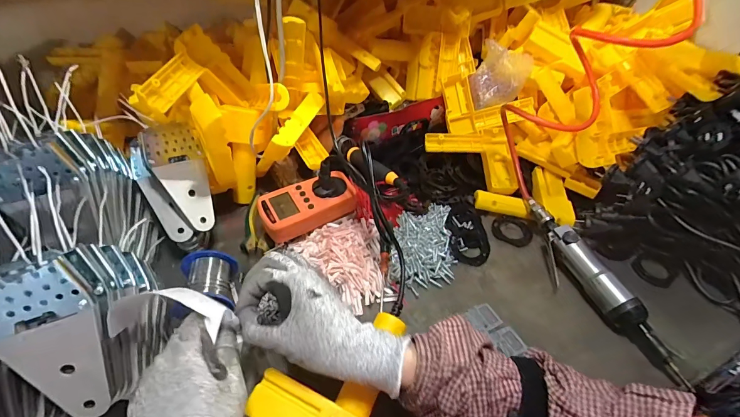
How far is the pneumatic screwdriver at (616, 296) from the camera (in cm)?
45.4
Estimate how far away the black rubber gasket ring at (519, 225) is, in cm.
53.2
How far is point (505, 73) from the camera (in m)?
0.59
